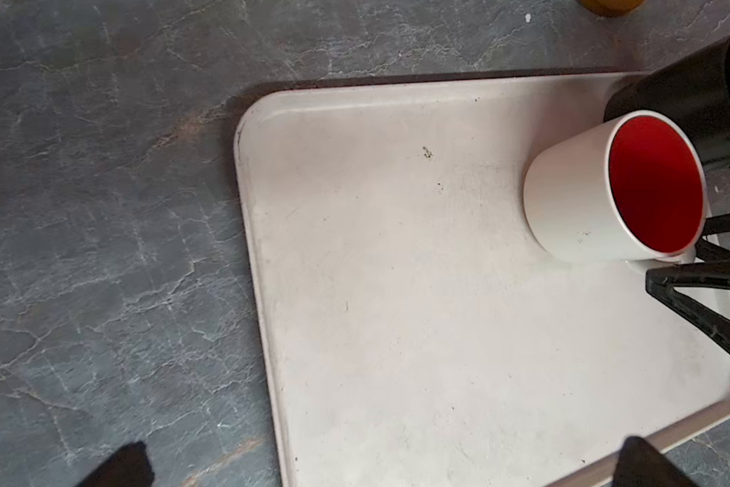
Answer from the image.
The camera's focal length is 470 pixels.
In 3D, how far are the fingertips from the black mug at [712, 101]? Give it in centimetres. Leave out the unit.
32.3

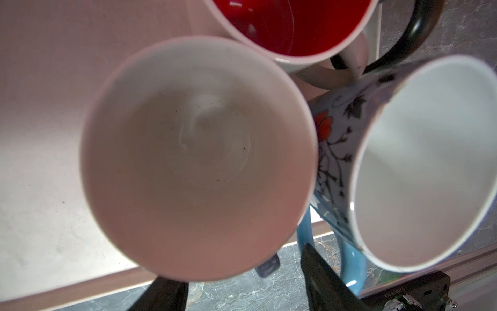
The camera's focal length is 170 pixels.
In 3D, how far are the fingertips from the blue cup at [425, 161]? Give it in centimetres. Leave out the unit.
10.8

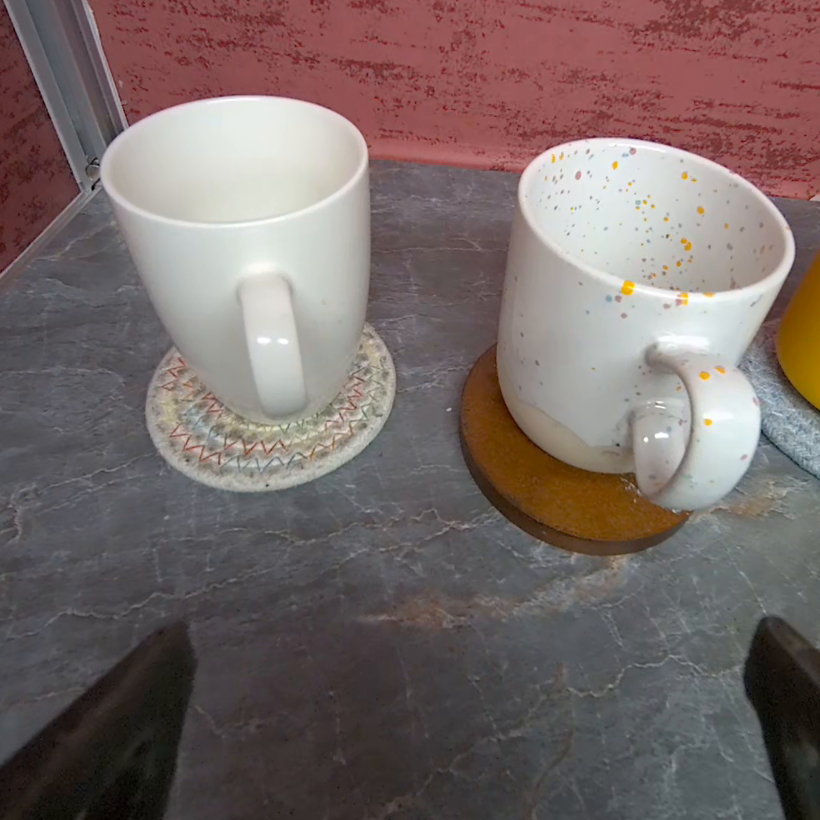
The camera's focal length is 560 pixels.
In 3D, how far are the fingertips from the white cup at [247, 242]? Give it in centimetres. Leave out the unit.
11.6

